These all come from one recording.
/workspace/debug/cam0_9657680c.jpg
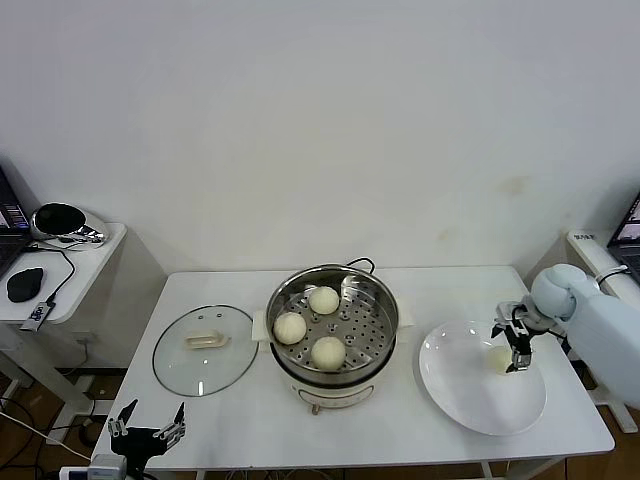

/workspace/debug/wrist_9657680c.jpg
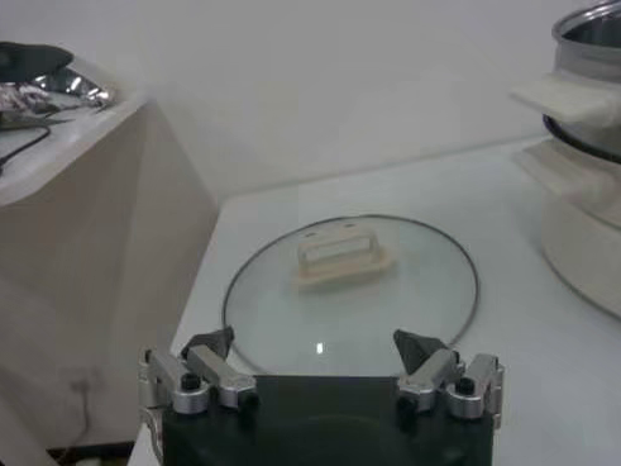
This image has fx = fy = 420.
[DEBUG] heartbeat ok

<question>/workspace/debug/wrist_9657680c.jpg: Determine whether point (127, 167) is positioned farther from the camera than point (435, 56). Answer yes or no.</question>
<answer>yes</answer>
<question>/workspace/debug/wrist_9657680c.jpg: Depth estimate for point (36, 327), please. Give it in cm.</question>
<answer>91.8cm</answer>
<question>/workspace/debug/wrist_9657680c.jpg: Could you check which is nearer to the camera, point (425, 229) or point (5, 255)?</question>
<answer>point (425, 229)</answer>
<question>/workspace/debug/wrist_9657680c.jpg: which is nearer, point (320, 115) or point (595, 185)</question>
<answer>point (595, 185)</answer>
